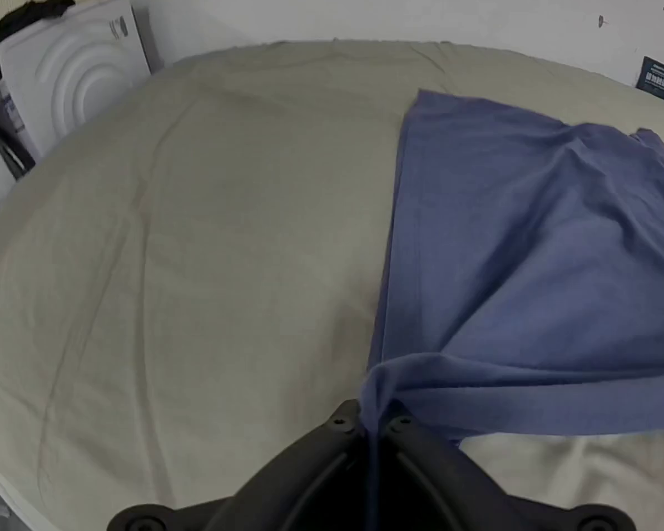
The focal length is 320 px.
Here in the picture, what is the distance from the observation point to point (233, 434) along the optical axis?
0.537 feet

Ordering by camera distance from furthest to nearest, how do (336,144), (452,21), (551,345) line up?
(452,21)
(336,144)
(551,345)

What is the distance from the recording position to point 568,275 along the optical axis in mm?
183

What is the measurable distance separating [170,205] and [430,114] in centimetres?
32.5

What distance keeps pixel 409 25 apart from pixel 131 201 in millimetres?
950

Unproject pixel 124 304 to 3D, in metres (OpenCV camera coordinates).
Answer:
(-0.178, 0.033, 0.234)

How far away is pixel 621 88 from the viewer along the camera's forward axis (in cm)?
53.2

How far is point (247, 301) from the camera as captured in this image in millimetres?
222

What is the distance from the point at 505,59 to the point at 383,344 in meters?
0.819

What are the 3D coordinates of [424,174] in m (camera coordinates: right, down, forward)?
(0.087, -0.088, 0.285)

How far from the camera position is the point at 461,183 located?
10.61 inches

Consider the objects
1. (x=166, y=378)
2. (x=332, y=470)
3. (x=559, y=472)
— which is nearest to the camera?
(x=332, y=470)

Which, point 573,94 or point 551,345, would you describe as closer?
point 551,345

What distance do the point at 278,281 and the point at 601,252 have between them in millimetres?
257

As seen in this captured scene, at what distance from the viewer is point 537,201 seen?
237 mm

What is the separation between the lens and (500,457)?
0.443 feet

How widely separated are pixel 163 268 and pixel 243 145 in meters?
0.190

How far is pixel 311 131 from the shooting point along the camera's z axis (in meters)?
0.366

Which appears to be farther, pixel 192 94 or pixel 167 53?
pixel 167 53

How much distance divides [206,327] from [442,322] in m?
0.161

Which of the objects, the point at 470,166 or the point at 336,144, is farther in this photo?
the point at 336,144

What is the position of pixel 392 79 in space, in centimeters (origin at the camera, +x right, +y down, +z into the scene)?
(9.6, -32.0, 47.6)

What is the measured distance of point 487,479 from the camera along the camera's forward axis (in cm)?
5.7
